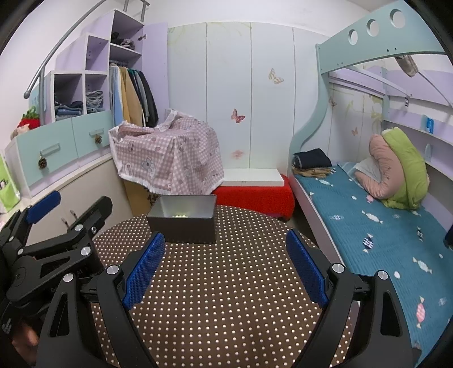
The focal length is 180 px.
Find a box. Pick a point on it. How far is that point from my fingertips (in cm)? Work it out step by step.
Where the fingertips would meet: pixel (224, 237), depth ~ 12.9 cm
Box: pixel (182, 226), depth ~ 34.1 cm
Forward = object depth - fingertip depth = 34.1 - 12.9 = 21.2 cm
Right of the fingertips ~ -8.3 cm
Down from the fingertips ~ 4.0 cm
Total distance = sqrt(forward**2 + right**2 + down**2) = sqrt(21.2**2 + (-8.3)**2 + 4.0**2) = 23.1 cm
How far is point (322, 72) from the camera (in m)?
1.134
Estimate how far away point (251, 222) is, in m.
0.420
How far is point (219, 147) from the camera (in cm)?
151.6
